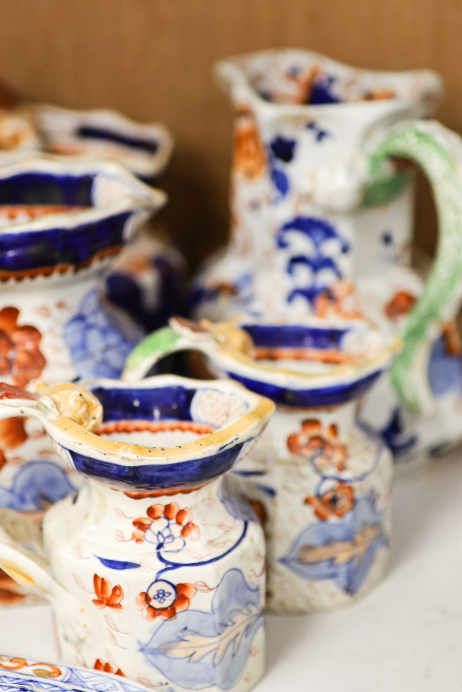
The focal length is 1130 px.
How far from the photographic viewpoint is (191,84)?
0.90m

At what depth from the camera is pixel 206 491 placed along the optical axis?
511mm

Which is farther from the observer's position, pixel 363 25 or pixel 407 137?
pixel 363 25

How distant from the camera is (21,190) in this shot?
2.25 ft

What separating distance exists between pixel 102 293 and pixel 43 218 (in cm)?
10

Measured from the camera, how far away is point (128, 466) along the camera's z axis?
1.55 ft

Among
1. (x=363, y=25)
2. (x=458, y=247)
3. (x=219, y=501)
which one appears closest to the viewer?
(x=219, y=501)

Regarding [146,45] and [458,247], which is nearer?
[458,247]

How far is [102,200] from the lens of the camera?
0.65 meters

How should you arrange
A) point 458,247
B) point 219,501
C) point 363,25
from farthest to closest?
point 363,25
point 458,247
point 219,501

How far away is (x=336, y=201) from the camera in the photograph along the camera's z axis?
69 centimetres

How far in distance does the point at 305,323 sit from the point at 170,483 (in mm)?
193

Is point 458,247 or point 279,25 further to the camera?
point 279,25

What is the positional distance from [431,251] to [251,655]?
1.45ft

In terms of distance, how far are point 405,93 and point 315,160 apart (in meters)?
0.09

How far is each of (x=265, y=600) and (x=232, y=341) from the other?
0.14 metres

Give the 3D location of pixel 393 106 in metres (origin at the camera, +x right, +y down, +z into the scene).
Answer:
(0.10, -0.14, 0.68)

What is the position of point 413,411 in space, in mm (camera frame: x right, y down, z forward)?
(114, 41, 708)

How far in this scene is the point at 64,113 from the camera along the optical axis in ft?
2.78

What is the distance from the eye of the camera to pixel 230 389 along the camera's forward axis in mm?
534

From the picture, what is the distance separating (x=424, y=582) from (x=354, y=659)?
88 millimetres

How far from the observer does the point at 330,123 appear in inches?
27.2

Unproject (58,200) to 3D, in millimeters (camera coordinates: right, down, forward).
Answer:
(-104, -88, 680)
